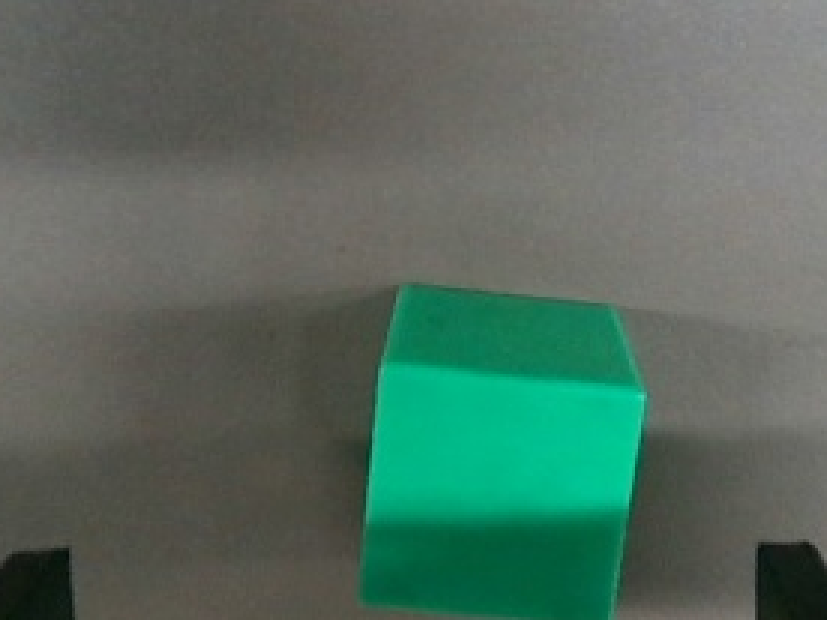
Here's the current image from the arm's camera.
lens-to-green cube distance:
0.14 m.
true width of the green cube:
0.03 m.
